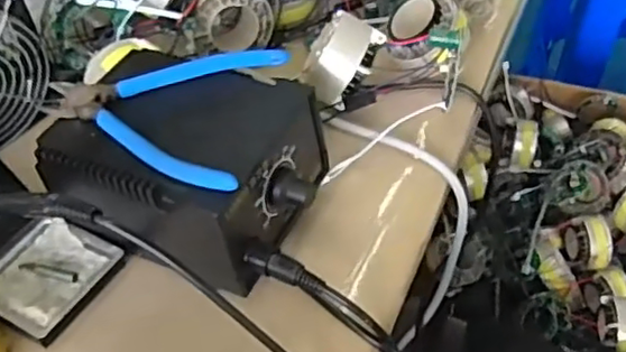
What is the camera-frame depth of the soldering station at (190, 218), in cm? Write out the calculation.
Opposite edges: (55, 121), (278, 250)
True size across the line of sight ~ 16.4 cm
Apparent size = sqrt((278 - 55)**2 + (250 - 121)**2) = 258 px
Focal length ~ 690 px
Depth = focal length * true size / apparent size = 690 * 16.4 / 258 = 43.9 cm
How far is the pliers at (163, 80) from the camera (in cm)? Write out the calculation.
Opposite edges: (85, 116), (288, 56)
True size across the line of sight ~ 12.8 cm
Apparent size = sqrt((288 - 85)**2 + (116 - 56)**2) = 212 px
Depth = focal length * true size / apparent size = 690 * 12.8 / 212 = 41.7 cm
